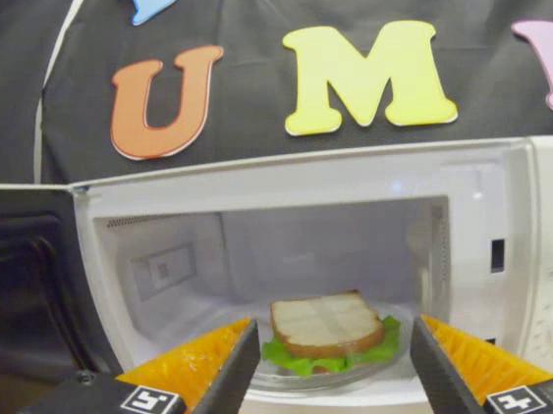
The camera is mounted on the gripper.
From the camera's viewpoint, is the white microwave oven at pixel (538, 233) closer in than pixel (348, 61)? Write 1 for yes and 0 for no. 1
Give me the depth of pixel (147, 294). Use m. ~0.292 m
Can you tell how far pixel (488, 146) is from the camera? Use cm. ~14.7 cm
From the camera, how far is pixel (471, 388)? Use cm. ~7.3 cm
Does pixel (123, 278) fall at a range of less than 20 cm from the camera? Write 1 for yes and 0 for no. 0
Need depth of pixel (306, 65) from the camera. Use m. ~0.609 m
